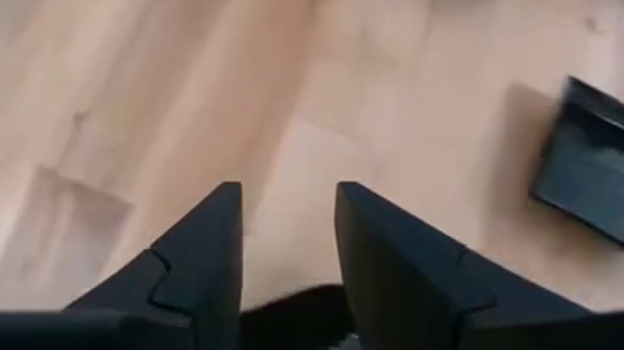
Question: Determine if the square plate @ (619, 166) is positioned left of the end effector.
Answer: No.

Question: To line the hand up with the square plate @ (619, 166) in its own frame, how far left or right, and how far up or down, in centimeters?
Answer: right: 14 / down: 4

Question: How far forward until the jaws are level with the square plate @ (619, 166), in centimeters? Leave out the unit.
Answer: 10

